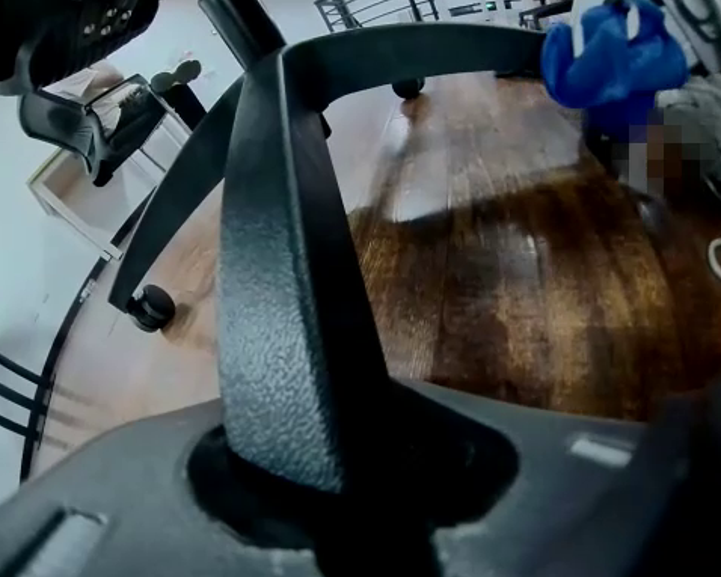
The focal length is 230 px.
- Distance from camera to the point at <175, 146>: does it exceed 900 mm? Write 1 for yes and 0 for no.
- 1
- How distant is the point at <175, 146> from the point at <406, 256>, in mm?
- Estimated: 2518 mm.
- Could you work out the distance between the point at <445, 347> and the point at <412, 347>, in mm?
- 21 mm
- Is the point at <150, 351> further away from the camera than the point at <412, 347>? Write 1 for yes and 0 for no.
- 1
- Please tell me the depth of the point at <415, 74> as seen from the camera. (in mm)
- About 146 mm from the camera.
